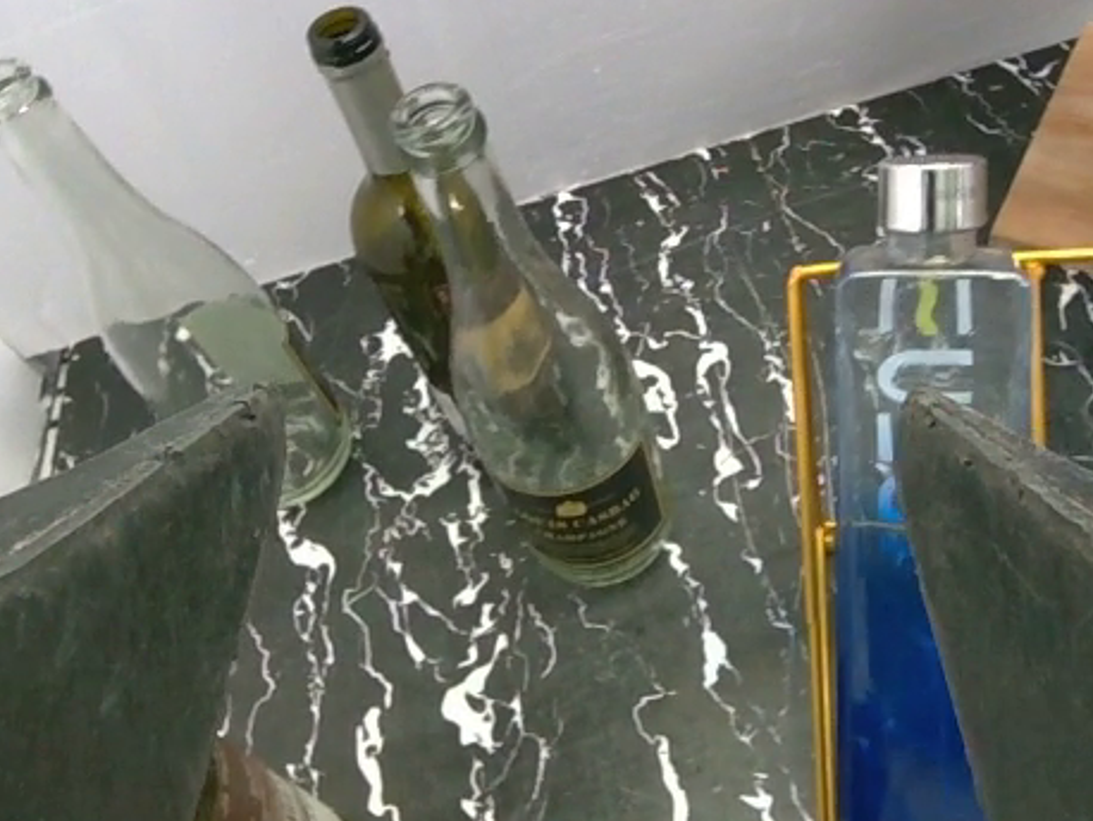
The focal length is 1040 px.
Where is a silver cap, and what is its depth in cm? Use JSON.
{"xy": [934, 184], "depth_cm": 32.3}
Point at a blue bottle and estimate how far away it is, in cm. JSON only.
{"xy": [934, 289], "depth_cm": 32.5}
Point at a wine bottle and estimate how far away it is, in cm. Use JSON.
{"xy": [399, 256], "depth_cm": 46.9}
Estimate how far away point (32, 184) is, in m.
0.441
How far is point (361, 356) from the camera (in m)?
0.684
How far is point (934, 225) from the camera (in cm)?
32.4
